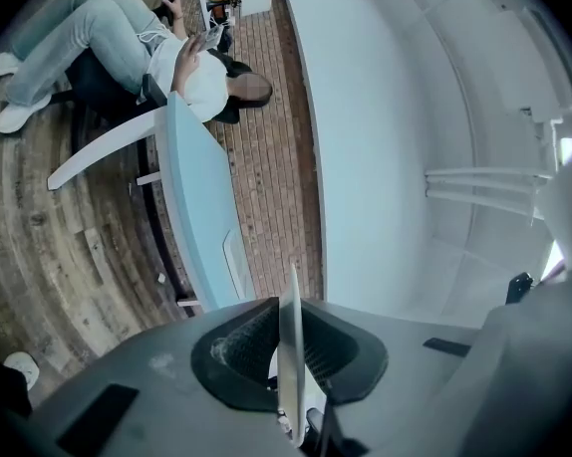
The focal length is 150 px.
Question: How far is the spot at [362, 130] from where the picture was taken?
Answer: Looks like 103.2 centimetres.

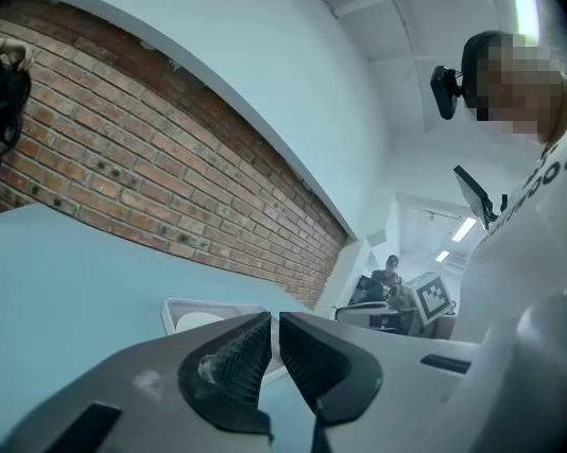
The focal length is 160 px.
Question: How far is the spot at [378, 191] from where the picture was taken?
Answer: Looks like 173.5 centimetres.

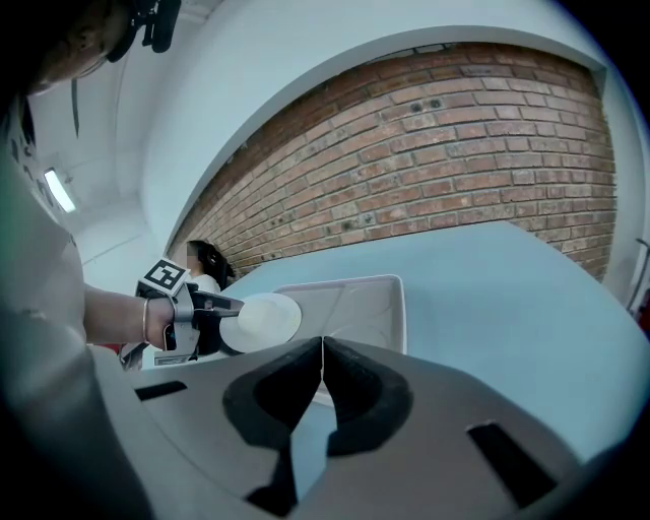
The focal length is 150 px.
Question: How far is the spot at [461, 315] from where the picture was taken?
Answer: Looks like 17.1 centimetres.

